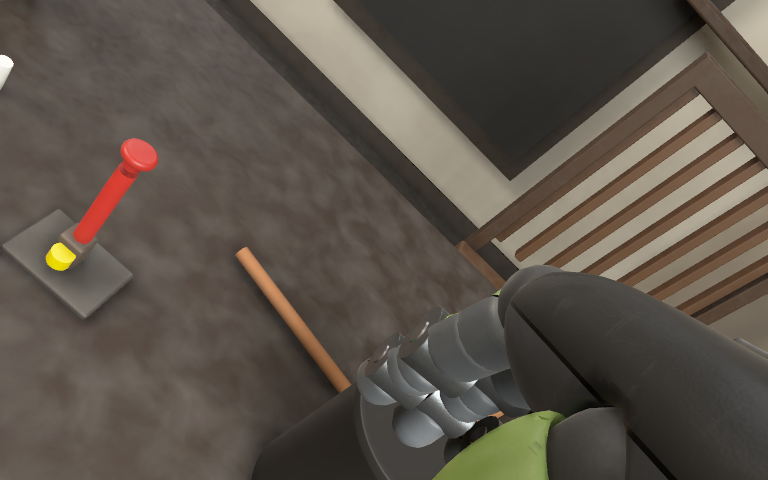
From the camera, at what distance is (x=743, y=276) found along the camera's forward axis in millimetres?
1575

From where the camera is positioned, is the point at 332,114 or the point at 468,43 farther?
the point at 332,114

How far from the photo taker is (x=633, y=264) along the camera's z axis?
2.634m

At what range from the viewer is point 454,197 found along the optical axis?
2.720m

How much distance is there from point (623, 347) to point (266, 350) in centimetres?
62.1

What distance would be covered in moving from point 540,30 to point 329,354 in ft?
5.887

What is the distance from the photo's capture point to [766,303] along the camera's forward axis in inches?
75.58

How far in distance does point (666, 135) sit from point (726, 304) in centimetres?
93.8

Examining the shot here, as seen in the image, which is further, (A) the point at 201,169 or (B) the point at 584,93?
(B) the point at 584,93

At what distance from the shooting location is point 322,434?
0.533m

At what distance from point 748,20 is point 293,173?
1864 millimetres

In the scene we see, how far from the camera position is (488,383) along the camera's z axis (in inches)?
7.06

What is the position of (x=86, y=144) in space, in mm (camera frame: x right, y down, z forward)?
(-301, -96, 685)

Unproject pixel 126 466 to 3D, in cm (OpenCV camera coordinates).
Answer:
(-20.0, 17.6, 52.6)

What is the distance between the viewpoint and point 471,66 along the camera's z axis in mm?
2358

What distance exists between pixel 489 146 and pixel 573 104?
1.097ft

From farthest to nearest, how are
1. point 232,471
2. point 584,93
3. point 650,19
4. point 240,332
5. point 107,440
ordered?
point 584,93 > point 650,19 > point 240,332 > point 232,471 > point 107,440

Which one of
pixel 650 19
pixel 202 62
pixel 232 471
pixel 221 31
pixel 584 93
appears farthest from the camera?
pixel 584 93

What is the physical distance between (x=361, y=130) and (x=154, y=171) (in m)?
1.999

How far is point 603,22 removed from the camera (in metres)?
2.168

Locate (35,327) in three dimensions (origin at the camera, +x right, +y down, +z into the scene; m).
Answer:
(-0.278, 0.070, 0.541)

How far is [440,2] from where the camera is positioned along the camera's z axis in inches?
89.97
